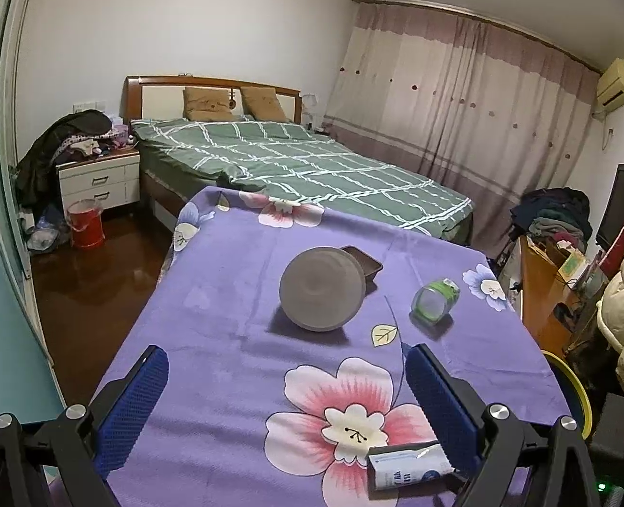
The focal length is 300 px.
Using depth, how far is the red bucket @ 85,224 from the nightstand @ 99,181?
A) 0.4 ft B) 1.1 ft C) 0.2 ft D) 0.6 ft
B)

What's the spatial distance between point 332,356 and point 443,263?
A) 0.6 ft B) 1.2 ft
B)

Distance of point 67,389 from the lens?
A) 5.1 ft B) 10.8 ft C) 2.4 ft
C)

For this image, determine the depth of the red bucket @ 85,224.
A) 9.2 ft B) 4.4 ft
B)

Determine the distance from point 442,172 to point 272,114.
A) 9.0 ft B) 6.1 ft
B)

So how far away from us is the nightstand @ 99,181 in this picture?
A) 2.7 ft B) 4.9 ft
B)

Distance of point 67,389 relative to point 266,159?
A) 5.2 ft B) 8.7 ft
A)

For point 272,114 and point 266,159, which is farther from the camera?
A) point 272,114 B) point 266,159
A)

